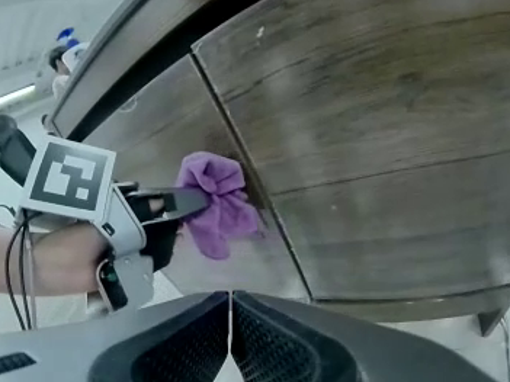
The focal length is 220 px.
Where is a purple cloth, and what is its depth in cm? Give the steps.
Location: (230, 218)
Edges: (198, 153), (229, 239)
Size in the image = √((229 - 198)² + (239 - 153)²) = 91 px
Actual size ≈ 11.9 cm
Depth = focal length · actual size / size in the image = 220 · 11.9 / 91 = 28.8 cm
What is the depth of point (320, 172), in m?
0.234
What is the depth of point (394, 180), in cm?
20.1
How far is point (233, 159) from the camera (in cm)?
27.2
